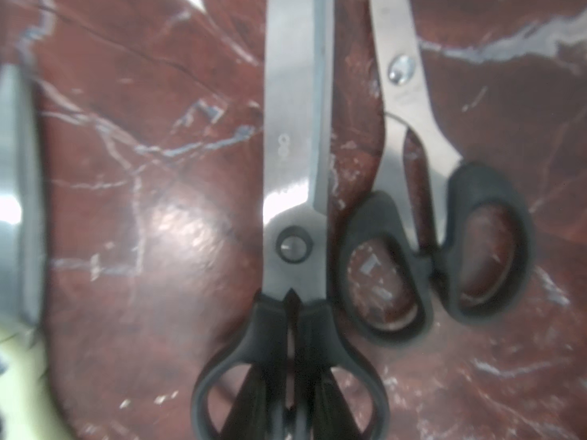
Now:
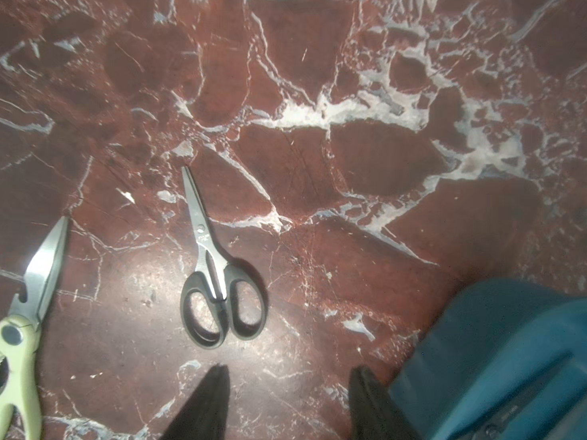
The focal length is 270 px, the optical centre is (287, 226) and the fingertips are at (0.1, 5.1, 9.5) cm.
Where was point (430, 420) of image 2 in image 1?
out of view
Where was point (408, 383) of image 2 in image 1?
out of view
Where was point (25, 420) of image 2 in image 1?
out of view
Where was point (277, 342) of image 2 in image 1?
[518, 317]
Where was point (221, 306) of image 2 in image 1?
[434, 262]
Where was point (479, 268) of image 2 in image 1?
out of view
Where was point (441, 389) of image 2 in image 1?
out of view
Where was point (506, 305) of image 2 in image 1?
out of view
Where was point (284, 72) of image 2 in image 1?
out of view
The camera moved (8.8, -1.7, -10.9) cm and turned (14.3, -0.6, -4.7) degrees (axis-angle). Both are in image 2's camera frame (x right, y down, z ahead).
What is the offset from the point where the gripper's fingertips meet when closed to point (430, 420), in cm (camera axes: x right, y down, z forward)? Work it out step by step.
In image 1: out of view, so can't triangulate
Depth: about 13.8 cm
Right of the camera: about 7.3 cm
Down from the camera: about 9.3 cm
Offset = (right, down, depth) - fingertips = (7.3, 9.3, 13.8) - (0.1, 5.1, 9.5) = (7.2, 4.2, 4.3) cm
Would closing now pinch that exact spot? no
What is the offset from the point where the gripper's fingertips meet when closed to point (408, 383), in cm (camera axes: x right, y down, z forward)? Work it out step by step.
In image 1: out of view, so can't triangulate
Depth: about 17.2 cm
Right of the camera: about 7.8 cm
Down from the camera: about 9.3 cm
Offset = (right, down, depth) - fingertips = (7.8, 9.3, 17.2) - (0.1, 5.1, 9.5) = (7.7, 4.2, 7.7) cm
Would closing now pinch that exact spot? no
